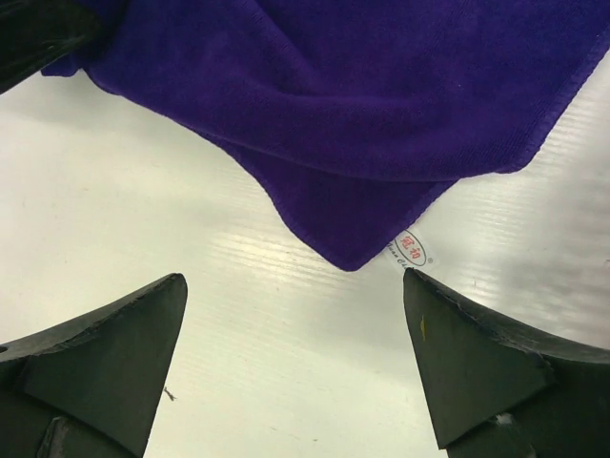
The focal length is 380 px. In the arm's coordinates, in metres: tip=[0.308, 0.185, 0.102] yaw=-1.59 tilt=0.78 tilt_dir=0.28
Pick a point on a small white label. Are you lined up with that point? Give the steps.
Small white label: at (410, 250)
Where the gripper would land, going straight down: (332, 249)
Error right in the picture: about 0.042 m
Error up in the picture: about 0.000 m
Picture right, in the arm's axes = (cos(yaw), sin(yaw)) = (cos(-1.59), sin(-1.59)) = (-0.019, -1.000)
Picture up, in the arm's axes = (-sin(yaw), cos(yaw)) = (1.000, -0.019)
Move = error right * picture right + error up * picture up = 0.042 * (-0.019, -1.000) + 0.000 * (1.000, -0.019) = (-0.001, -0.042) m
Goal = tip + move = (0.308, 0.185) + (-0.001, -0.042) = (0.307, 0.143) m
Length of the move = sqrt((-0.001)^2 + (-0.042)^2) = 0.042 m
Lined up (within 0.02 m)? 0.042 >= 0.02, so no
